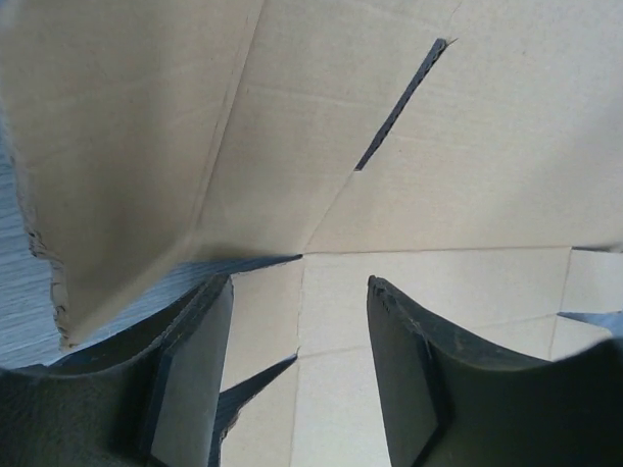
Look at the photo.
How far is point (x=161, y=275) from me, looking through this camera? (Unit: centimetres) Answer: approx. 17.7 centimetres
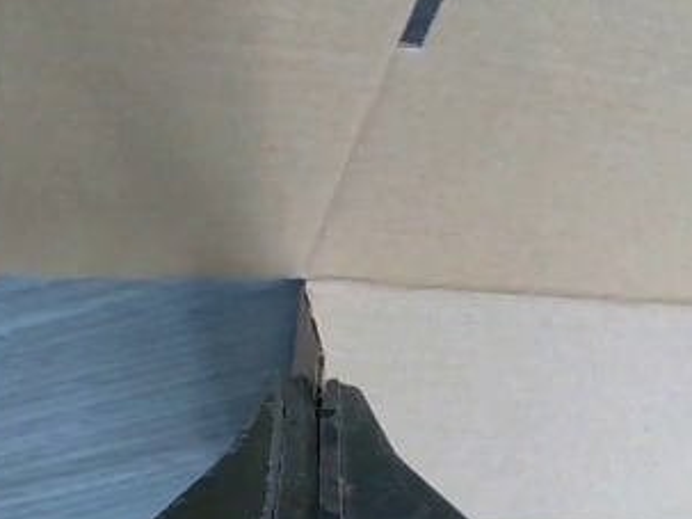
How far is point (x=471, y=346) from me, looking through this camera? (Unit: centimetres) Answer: approx. 20.4 centimetres
